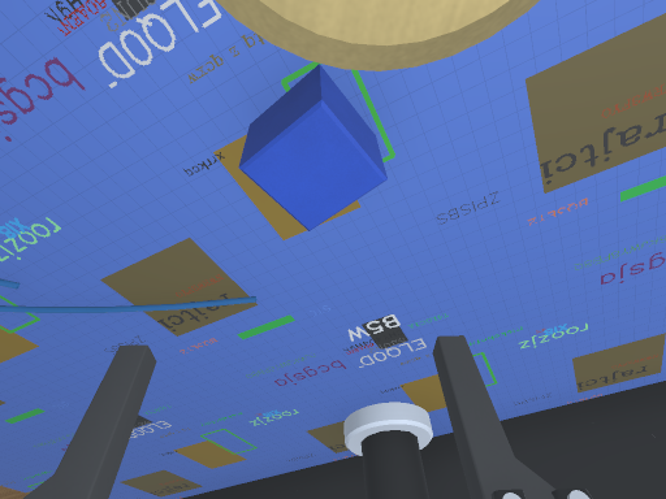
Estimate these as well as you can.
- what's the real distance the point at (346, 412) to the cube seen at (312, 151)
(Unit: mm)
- roughly 315 mm
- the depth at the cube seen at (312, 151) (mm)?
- roughly 152 mm
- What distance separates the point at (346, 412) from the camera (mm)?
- roughly 393 mm
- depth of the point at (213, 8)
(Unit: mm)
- roughly 156 mm
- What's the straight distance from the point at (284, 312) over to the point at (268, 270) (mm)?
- roughly 43 mm
